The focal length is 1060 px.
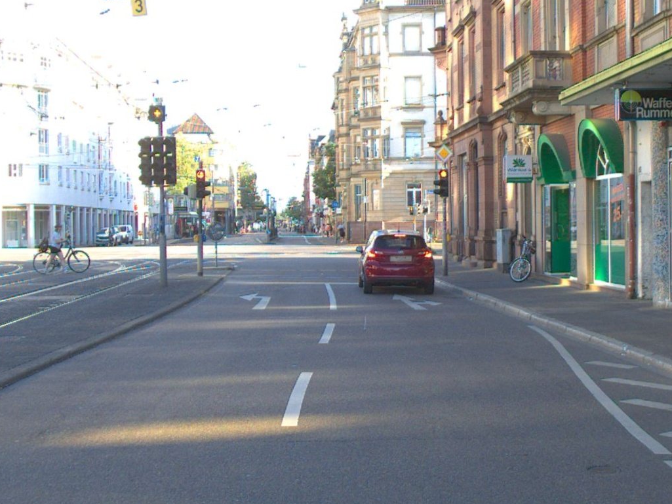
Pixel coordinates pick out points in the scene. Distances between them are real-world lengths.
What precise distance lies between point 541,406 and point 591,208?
49.7 feet

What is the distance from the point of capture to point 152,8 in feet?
68.6

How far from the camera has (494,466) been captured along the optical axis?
692 cm

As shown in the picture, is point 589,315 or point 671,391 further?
point 589,315

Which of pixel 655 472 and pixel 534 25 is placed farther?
pixel 534 25

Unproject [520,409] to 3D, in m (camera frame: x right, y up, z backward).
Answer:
(1.59, -1.29, -9.05)

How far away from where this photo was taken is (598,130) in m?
21.6

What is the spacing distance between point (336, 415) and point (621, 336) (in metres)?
6.68

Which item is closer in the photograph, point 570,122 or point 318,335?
point 318,335

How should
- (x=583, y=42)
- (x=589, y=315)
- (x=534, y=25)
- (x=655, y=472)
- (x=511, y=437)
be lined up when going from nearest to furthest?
(x=655, y=472) → (x=511, y=437) → (x=589, y=315) → (x=583, y=42) → (x=534, y=25)

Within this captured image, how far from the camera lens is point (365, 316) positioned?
18.9 meters

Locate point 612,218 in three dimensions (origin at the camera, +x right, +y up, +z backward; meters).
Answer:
(5.91, 0.67, -22.31)

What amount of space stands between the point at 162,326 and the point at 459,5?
2562 centimetres

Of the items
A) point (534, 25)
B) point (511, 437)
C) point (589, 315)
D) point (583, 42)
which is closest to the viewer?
point (511, 437)

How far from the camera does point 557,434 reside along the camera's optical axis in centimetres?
793

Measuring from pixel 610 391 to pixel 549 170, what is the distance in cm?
1747

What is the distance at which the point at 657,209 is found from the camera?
60.5 ft

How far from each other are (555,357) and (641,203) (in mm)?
8659

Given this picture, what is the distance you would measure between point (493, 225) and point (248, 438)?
27733 mm

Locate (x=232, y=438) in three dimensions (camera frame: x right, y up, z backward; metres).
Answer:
(-0.76, -1.31, -7.88)

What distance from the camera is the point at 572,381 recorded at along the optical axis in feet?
35.1

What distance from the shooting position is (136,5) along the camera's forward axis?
2070 centimetres

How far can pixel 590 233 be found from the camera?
77.3ft
